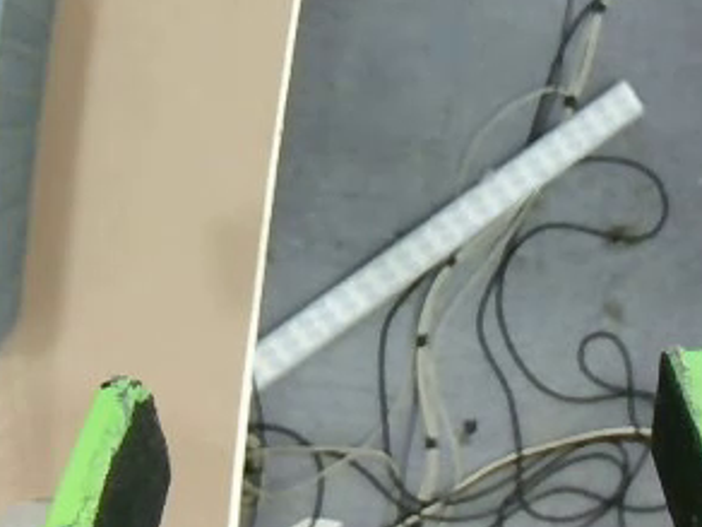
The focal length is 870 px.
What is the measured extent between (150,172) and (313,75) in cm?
92.5

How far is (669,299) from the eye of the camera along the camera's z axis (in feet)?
4.716

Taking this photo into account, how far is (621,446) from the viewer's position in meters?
1.454

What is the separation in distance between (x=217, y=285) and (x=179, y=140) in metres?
0.072

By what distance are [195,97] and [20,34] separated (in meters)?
0.107

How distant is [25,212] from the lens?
39.4 cm

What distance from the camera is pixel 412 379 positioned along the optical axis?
1385 mm

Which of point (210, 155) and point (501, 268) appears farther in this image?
point (501, 268)

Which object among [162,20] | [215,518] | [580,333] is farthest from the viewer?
[580,333]

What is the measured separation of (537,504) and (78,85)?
4.062 ft

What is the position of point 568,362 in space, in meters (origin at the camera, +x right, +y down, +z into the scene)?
(0.359, 0.167, 1.424)

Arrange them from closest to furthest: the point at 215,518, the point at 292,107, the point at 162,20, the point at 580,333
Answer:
the point at 162,20 < the point at 215,518 < the point at 292,107 < the point at 580,333

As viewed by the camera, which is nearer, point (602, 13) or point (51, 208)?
point (51, 208)

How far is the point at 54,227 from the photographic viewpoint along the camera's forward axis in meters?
0.413

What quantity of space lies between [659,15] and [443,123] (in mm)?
421

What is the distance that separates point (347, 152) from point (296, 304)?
0.805 feet

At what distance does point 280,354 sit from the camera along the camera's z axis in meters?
1.331

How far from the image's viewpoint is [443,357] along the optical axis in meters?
1.389

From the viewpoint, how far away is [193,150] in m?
0.416

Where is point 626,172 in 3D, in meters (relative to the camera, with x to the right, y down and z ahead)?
(0.453, -0.148, 1.394)

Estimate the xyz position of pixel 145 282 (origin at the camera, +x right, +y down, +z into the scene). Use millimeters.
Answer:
(-101, 10, 423)

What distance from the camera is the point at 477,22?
132.7cm
